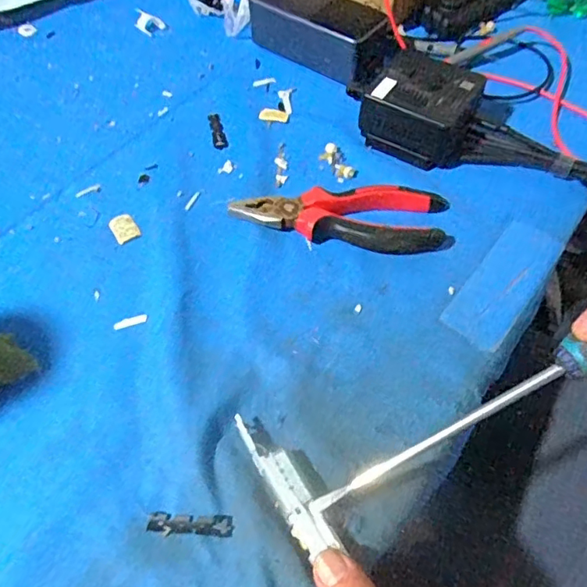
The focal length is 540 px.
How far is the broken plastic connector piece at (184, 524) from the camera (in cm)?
29.6
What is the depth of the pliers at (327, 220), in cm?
40.6
